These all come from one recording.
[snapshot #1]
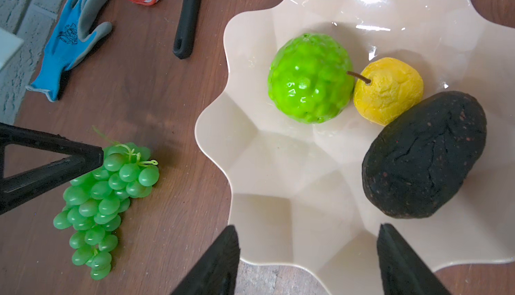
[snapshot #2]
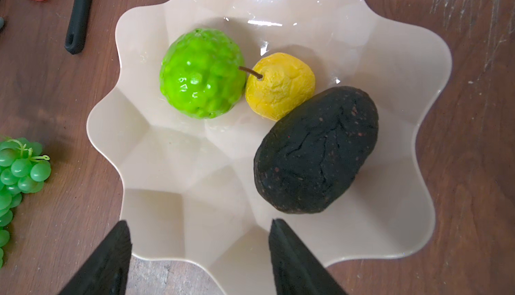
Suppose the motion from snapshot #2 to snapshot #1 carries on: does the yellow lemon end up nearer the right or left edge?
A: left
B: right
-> B
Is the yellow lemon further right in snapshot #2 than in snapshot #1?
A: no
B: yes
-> A
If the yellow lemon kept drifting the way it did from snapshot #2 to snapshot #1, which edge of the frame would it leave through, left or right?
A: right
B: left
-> A
